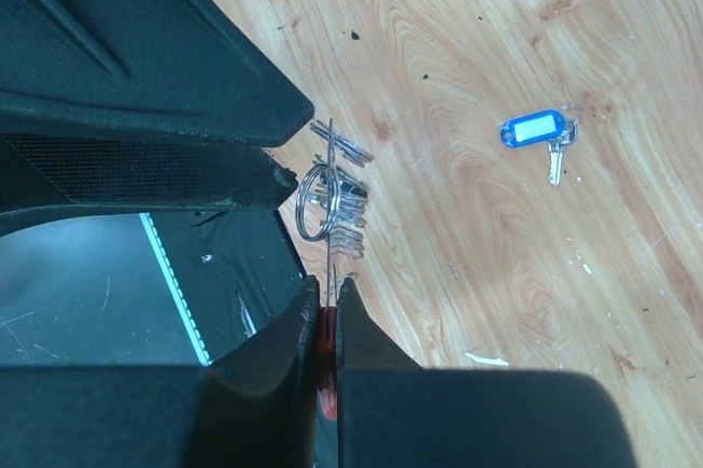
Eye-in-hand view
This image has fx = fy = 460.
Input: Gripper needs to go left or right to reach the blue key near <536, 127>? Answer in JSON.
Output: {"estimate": "right"}
